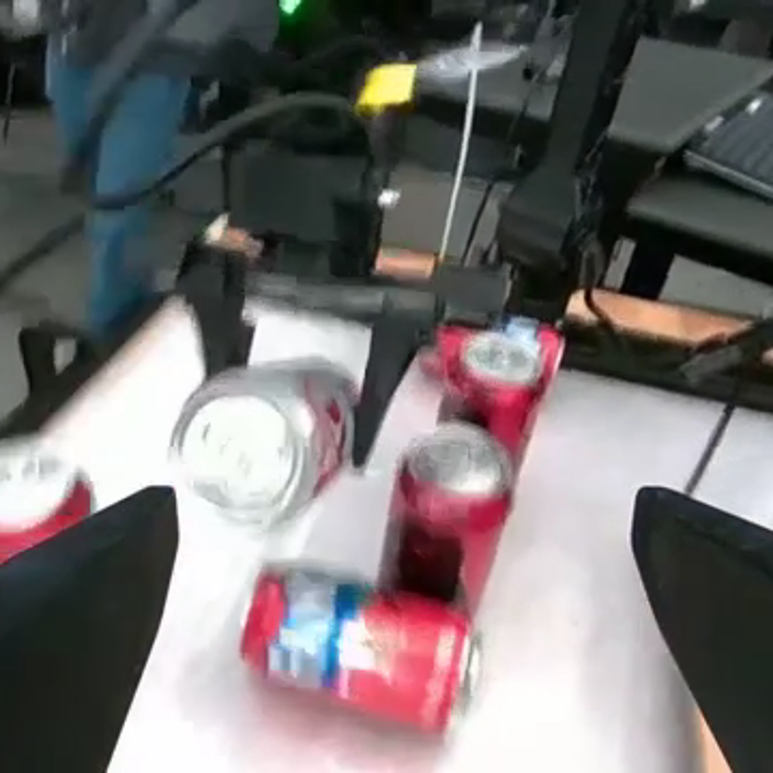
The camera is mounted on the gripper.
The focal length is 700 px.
In the image, to move the red can at (346, 643) to the silver can at (267, 419), is the direction down or up?
A: down
B: up
B
Compared with 10 cm, is the red can at (346, 643) narrower?
A: Yes
B: No
A
Is the silver can at (267, 419) under 10 cm wide?
A: Yes
B: No
A
Considering only horizontal position, should the silver can at (267, 419) be moved right or left to be centred in the frame?
A: right
B: left
A
